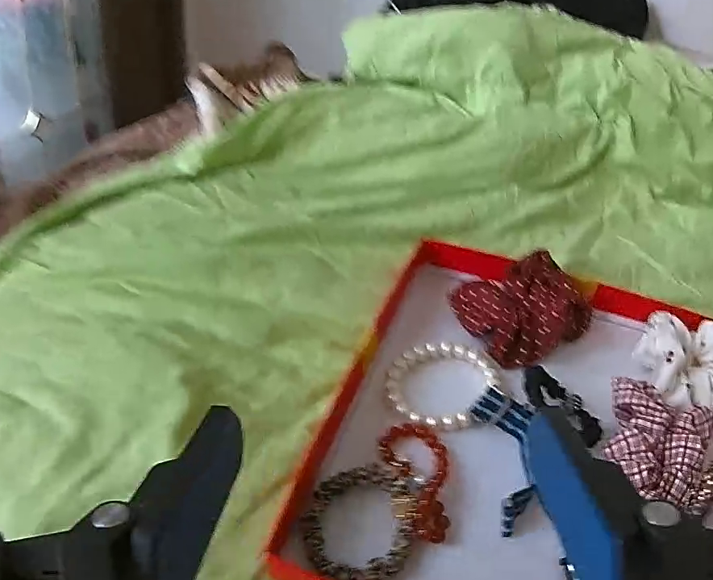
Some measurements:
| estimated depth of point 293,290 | 34.8cm. |
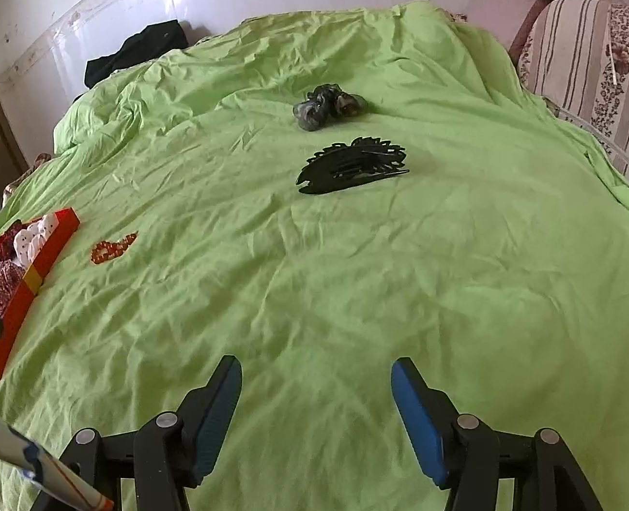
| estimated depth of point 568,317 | 14.4cm. |
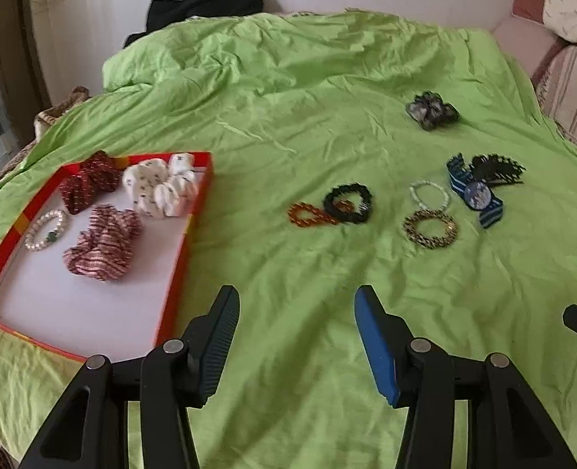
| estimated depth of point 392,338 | 7.8cm. |
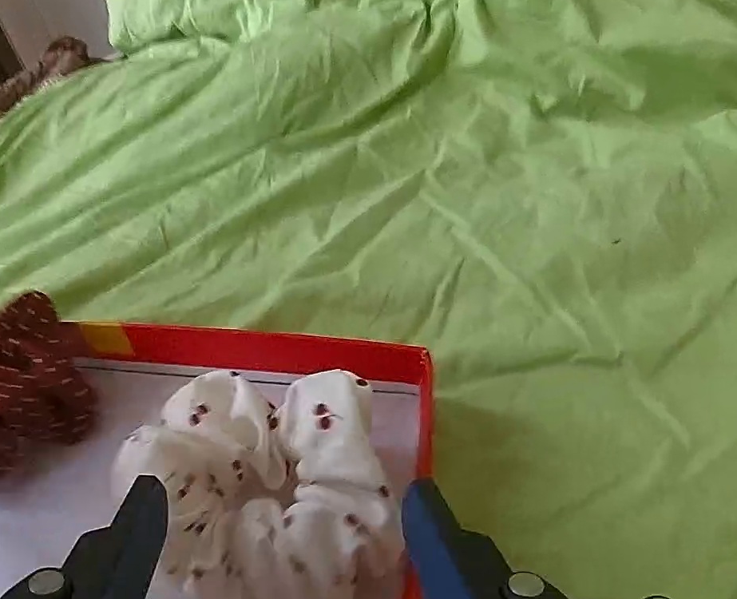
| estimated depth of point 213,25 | 40.3cm. |
